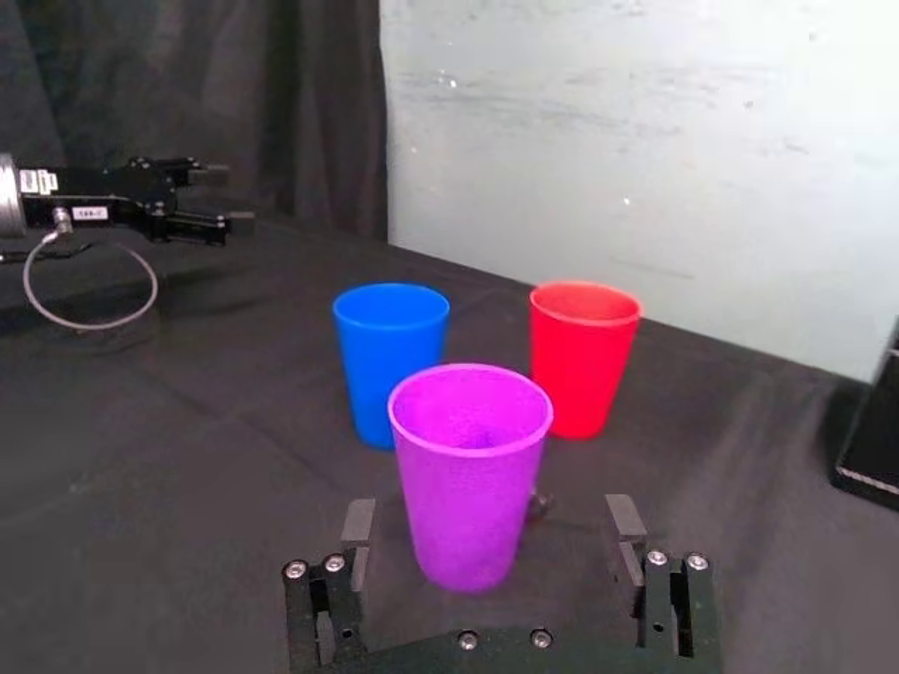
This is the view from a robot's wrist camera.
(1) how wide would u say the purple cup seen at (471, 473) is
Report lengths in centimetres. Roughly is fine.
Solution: 5 cm
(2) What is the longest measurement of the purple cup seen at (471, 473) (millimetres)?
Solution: 97 mm
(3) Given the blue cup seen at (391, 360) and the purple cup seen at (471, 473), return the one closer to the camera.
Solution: the purple cup
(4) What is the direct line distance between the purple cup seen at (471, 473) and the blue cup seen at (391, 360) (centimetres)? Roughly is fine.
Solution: 11 cm
